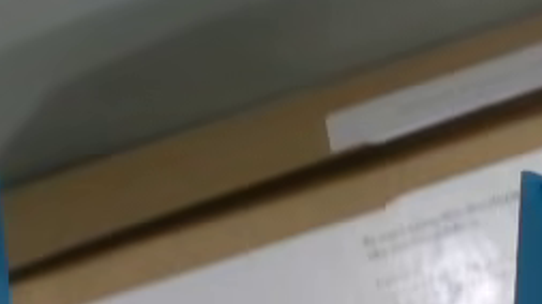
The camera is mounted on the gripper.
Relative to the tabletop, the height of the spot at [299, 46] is 0 mm.
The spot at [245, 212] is 62 mm above the tabletop.
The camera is 330 mm above the tabletop.
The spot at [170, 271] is 62 mm above the tabletop.
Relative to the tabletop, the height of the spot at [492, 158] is 62 mm.
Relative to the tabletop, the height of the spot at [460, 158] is 62 mm.
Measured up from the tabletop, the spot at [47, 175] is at 0 mm.
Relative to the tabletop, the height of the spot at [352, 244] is 63 mm.
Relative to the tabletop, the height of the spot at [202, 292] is 63 mm.
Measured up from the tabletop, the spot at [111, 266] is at 62 mm.
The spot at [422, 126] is 60 mm above the tabletop.
